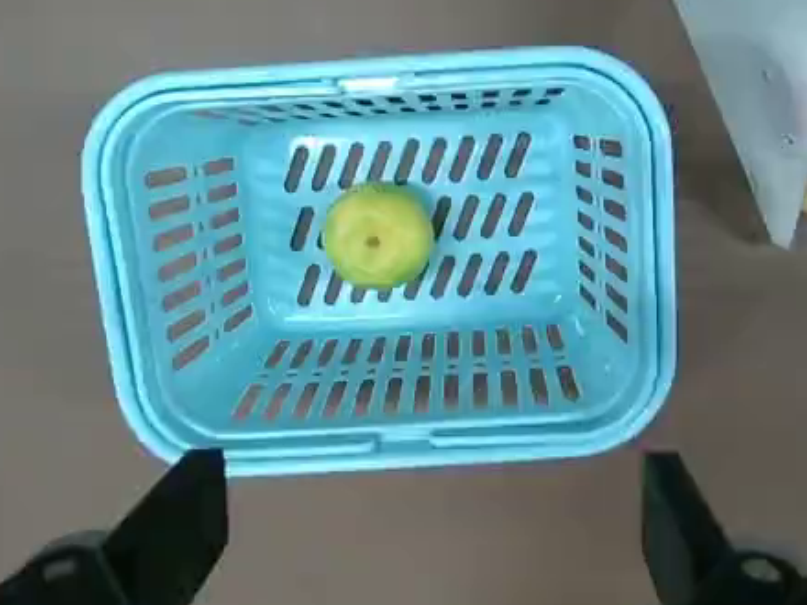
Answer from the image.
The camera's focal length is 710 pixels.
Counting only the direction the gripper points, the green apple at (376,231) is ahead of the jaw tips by 35.2 centimeters.
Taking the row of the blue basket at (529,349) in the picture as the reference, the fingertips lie below it.
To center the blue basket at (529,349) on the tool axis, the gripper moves 4.1 centimeters right and 8.3 centimeters down.
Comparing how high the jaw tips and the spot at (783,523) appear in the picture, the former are higher.
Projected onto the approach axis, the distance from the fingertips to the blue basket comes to 36.4 centimeters.
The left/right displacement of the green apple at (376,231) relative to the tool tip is 6.8 centimeters left.
